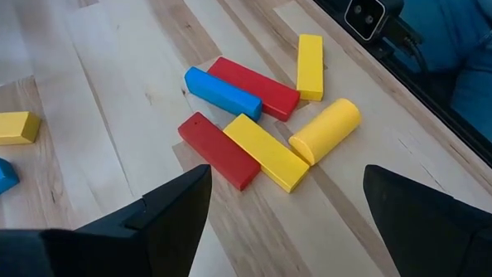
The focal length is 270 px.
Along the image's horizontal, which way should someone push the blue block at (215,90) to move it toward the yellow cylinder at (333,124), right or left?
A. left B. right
B

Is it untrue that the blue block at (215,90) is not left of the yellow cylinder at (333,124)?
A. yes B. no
A

